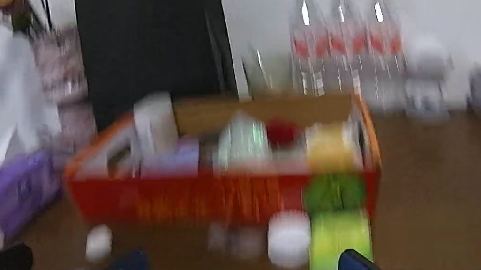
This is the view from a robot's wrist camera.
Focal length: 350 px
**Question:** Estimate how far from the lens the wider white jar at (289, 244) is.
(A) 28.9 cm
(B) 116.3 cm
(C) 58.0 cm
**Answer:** (A)

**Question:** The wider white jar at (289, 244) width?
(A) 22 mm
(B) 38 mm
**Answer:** (B)

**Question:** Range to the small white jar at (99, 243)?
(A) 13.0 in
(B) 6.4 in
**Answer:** (A)

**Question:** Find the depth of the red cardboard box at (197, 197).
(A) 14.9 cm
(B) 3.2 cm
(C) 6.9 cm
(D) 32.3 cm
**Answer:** (D)

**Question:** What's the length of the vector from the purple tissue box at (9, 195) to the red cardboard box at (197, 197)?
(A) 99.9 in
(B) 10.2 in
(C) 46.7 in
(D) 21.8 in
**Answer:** (B)

